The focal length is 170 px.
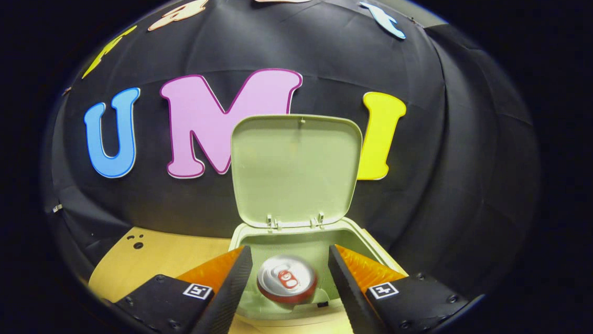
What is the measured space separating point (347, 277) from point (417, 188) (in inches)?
25.03

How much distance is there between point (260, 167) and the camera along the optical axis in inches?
8.68

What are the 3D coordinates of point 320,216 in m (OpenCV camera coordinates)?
(0.038, 0.089, 0.257)

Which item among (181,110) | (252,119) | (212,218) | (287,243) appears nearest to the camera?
(252,119)

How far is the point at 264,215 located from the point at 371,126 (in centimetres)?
35.9

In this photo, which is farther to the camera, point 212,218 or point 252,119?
point 212,218

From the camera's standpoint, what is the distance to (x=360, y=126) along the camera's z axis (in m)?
0.403

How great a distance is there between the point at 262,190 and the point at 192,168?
25.3 centimetres

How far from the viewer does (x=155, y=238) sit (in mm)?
453

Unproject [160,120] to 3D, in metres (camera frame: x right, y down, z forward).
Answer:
(-0.327, -0.137, 0.294)

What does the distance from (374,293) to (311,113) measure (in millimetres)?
380

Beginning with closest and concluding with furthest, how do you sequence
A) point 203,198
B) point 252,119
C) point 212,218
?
point 252,119
point 203,198
point 212,218

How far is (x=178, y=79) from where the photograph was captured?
10.48 inches

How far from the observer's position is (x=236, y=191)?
0.225 meters

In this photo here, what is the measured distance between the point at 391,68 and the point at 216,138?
0.525 meters

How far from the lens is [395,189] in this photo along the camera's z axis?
52.1 cm

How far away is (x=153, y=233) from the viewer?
0.478 metres

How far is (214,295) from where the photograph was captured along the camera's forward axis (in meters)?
0.055

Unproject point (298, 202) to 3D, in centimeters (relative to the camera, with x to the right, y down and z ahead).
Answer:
(0.3, 6.1, 24.8)

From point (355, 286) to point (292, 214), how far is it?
186 mm

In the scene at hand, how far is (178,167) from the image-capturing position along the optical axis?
0.355m

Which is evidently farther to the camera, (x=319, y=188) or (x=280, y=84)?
(x=280, y=84)

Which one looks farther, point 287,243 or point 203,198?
point 203,198
